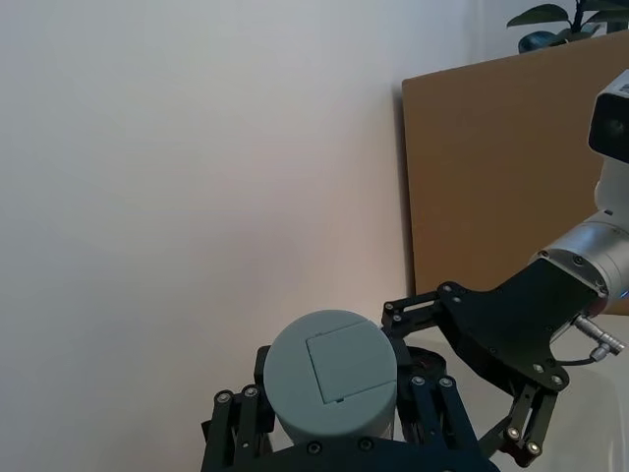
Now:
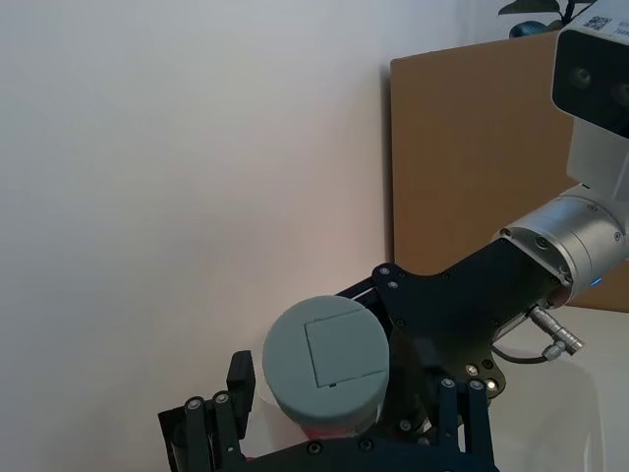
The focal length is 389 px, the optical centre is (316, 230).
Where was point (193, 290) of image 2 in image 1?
[224, 307]
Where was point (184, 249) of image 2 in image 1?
[216, 269]
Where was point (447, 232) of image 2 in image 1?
[465, 244]
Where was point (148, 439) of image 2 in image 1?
[188, 448]
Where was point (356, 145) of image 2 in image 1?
[372, 163]
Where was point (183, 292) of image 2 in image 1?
[216, 309]
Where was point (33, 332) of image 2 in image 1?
[89, 349]
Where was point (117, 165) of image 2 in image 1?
[156, 196]
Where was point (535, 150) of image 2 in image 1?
[548, 161]
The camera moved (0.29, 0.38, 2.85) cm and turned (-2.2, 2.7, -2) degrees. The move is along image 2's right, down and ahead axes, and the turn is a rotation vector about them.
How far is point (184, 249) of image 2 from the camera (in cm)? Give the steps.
Match in image 1: (216, 269)
Lens distortion: small
With the camera's turn undone = (216, 269) rotated by (2.2, -2.7, 2) degrees = (195, 251)
Parallax in x = 195 - 184 = 11 px
Pixels from centre = 195 - 316 = -121 px
Depth = (focal length × move right - pixels from centre × move ahead) / parallax = (389 × 0.29 - (-121) × 2.85) / 11 = (112.81 - (-344.85)) / 11 = 457.66 / 11 = 41.6 cm
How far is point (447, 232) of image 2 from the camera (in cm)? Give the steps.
Match in image 1: (465, 244)
Lens distortion: small
With the camera's turn undone = (465, 244) rotated by (2.2, -2.7, 2) degrees = (444, 234)
Parallax in x = 444 - 447 = -3 px, too small to triangulate
Estimated depth ≈ 83.8 cm
